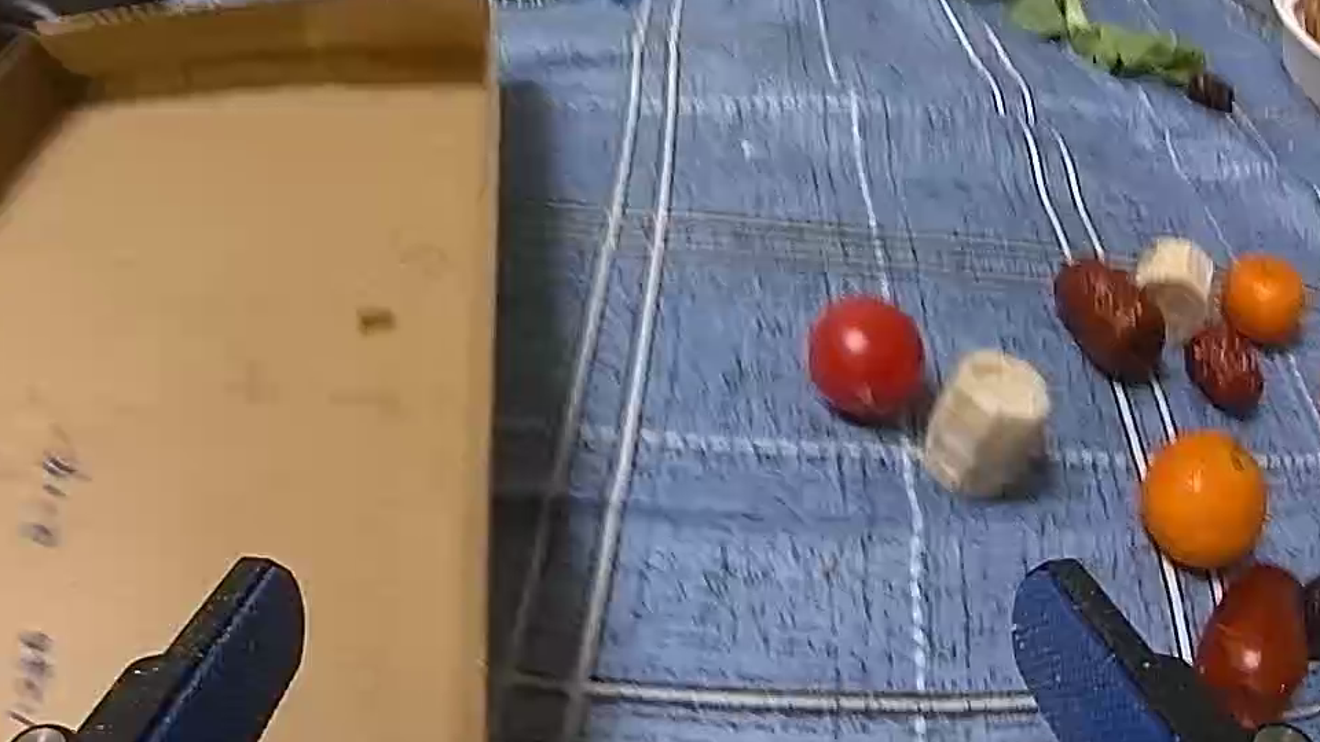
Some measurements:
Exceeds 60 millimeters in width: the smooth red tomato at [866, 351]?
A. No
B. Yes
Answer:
A. No
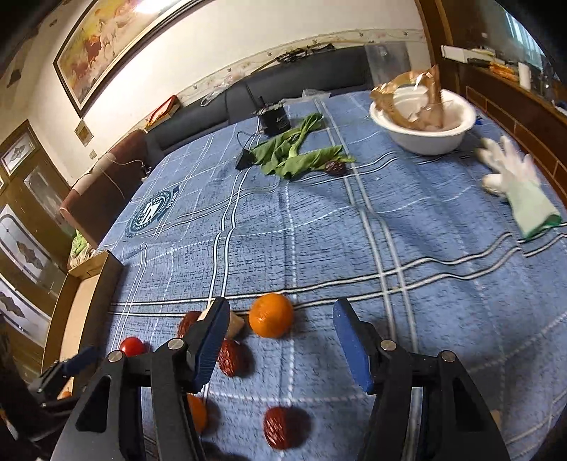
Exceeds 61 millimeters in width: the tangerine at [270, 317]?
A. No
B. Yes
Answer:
A. No
